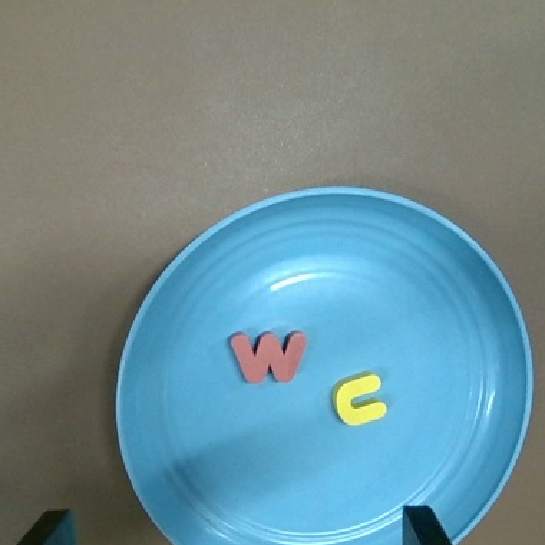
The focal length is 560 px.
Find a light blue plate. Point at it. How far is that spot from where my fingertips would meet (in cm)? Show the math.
Where the fingertips would meet: at (240, 515), depth ≈ 16.4 cm
Light blue plate: at (281, 496), depth ≈ 27.7 cm
Ahead = object depth − fingertip depth = 27.7 − 16.4 = 11.3 cm
Right of the fingertips ≈ 1.3 cm
Down from the fingertips ≈ 3.2 cm
Straight-line distance = √(ahead² + right² + down²) = √(11.3² + 1.3² + 3.2²) = 11.8 cm
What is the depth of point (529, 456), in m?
0.303
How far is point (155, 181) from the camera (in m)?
0.252
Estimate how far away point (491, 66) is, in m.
0.268
